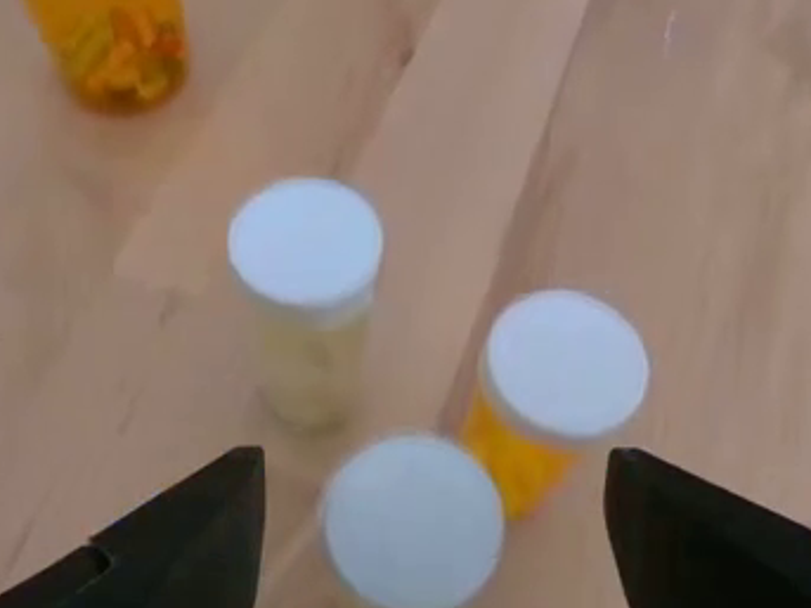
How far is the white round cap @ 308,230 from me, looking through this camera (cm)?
about 13.1 cm
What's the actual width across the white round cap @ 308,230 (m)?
about 0.026 m
